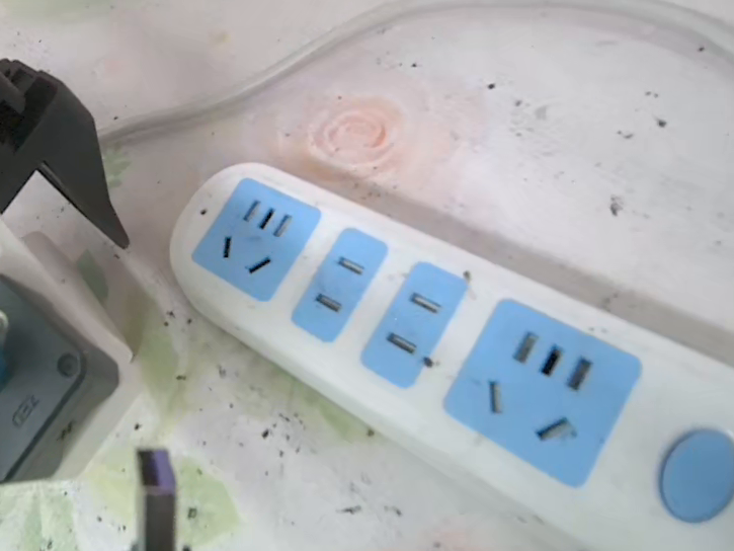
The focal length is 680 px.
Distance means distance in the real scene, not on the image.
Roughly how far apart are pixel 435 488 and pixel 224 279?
3.32 inches

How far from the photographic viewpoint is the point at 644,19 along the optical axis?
0.265 metres

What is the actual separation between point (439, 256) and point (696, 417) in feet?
0.221

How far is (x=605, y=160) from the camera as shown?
0.249 metres

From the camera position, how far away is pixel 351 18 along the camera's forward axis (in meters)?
0.277

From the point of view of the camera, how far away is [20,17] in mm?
354

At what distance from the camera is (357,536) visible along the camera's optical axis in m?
0.215

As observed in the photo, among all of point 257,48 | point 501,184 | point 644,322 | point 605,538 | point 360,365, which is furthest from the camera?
point 257,48

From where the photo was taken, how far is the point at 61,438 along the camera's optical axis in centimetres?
14.6

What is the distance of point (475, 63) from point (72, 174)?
0.156 meters

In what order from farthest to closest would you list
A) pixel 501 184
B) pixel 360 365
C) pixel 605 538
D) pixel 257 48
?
pixel 257 48 → pixel 501 184 → pixel 360 365 → pixel 605 538

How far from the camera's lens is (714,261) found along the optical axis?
230 millimetres

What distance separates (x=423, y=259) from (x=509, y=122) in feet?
0.241

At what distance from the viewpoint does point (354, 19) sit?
276mm

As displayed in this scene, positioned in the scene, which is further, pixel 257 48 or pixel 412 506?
pixel 257 48

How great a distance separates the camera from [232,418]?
0.234 meters

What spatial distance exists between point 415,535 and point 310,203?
3.79 inches

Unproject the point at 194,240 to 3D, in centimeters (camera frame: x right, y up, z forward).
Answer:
(-6.0, 1.1, 23.1)

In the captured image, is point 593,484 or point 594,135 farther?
point 594,135

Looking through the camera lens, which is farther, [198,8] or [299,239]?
[198,8]

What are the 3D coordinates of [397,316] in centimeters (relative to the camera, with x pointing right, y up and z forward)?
(0.6, -1.1, 20.9)

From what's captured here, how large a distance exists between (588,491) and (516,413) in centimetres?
2.1

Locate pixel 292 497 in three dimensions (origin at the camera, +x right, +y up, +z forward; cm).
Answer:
(-2.6, -6.4, 22.1)
